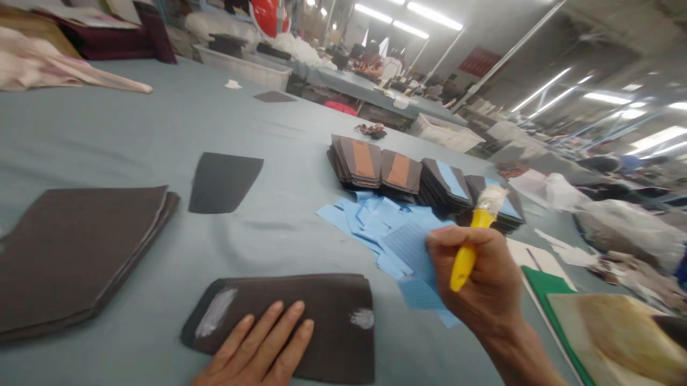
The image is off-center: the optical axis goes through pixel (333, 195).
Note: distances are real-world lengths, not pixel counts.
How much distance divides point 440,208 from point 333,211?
0.29 meters

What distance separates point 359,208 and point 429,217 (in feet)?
0.56

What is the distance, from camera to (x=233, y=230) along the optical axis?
0.29m

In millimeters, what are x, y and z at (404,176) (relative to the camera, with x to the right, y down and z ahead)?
(187, -67, 446)

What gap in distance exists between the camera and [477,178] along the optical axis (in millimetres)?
539

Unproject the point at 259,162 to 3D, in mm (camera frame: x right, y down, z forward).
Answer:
(-187, -111, 432)

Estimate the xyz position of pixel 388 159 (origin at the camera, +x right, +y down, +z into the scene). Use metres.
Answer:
(0.162, -0.142, 0.500)

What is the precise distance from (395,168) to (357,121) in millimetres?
584

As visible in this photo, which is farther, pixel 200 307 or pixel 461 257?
pixel 200 307

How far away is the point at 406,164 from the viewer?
0.50 m

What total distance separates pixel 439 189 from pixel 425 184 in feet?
0.21

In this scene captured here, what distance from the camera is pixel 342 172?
43.8 centimetres

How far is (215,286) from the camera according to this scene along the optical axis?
21.9 centimetres

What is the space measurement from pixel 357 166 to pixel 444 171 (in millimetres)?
296

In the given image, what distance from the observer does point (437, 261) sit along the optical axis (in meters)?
0.17

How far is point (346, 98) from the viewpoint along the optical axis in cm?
303.3

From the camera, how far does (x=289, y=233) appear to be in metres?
0.31

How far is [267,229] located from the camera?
0.31 m

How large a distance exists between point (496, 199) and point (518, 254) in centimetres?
48.0
